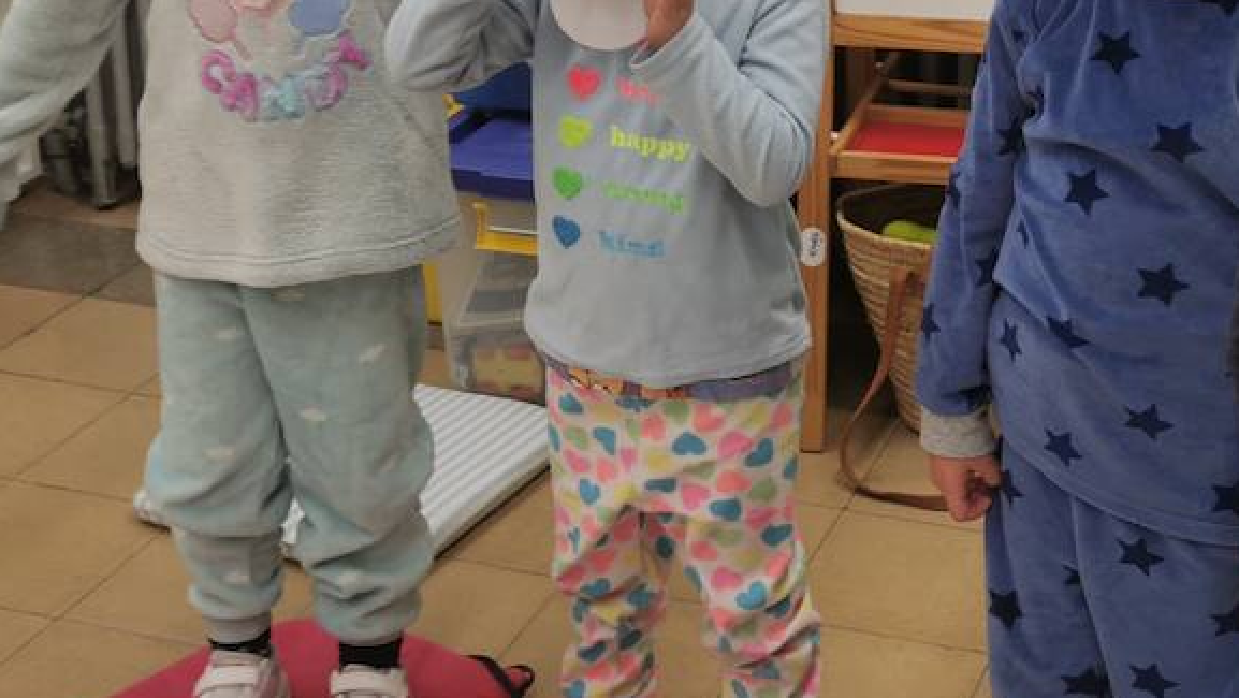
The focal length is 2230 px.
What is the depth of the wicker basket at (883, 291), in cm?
298.4
